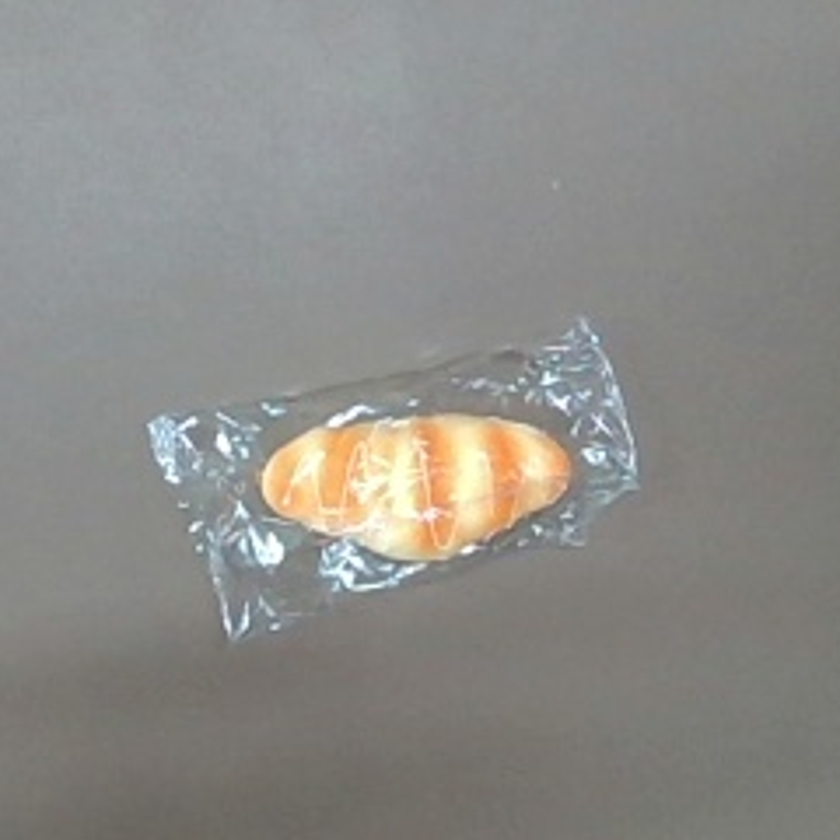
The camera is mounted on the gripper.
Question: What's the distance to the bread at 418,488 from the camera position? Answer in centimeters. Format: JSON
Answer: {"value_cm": 59}

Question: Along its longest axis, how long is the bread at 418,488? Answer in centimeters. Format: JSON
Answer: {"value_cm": 13}

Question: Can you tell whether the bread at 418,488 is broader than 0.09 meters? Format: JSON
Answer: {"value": false}

